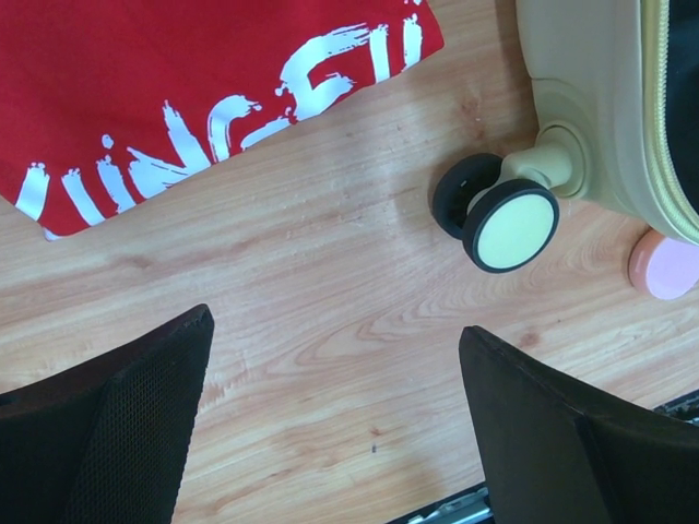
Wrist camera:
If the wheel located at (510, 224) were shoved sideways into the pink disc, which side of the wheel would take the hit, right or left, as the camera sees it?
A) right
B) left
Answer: A)
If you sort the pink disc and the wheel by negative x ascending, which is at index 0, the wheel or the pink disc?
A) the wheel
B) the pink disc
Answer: B)
